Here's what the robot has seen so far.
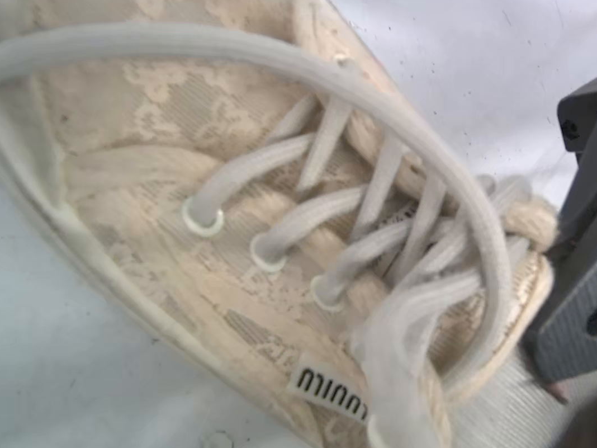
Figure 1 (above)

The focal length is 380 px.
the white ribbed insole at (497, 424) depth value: 8 cm.
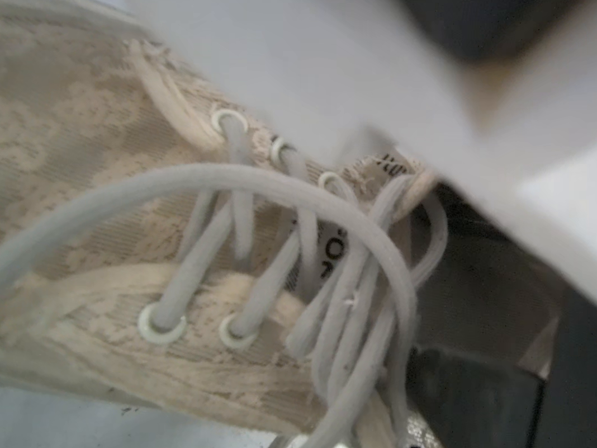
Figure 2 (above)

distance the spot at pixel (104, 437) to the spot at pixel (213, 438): 3 cm.
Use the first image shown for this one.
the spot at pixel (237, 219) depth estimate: 9 cm.
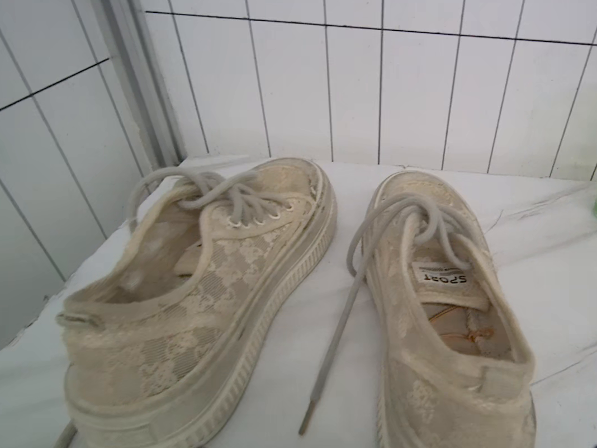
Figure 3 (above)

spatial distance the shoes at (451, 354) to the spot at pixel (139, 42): 43 cm.
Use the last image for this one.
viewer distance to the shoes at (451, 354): 14 cm.
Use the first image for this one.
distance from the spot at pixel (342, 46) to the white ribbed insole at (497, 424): 9 cm.
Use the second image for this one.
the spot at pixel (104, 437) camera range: 13 cm.
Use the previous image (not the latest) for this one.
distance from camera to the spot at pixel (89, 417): 13 cm.
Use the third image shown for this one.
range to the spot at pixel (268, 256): 25 cm.
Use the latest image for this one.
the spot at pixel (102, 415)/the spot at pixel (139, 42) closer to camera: The spot at pixel (102, 415).
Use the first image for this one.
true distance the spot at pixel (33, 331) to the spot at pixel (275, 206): 8 cm.
